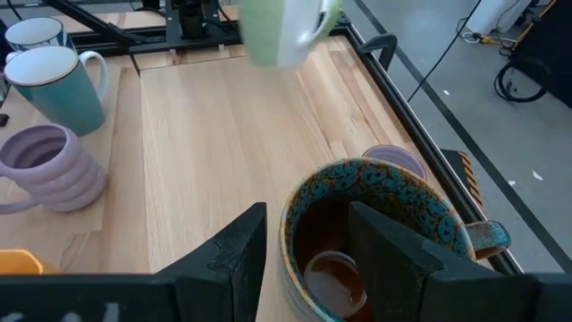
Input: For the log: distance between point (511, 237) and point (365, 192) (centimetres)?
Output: Around 158.1 cm.
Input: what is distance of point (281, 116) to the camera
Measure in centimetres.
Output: I'd estimate 35.4 cm.
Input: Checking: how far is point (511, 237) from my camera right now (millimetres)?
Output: Approximately 1354 mm.
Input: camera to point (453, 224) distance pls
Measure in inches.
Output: Approximately 6.1 in.
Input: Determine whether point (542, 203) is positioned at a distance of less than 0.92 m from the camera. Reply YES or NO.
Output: NO.
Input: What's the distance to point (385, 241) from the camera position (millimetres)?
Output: Maybe 77 mm.
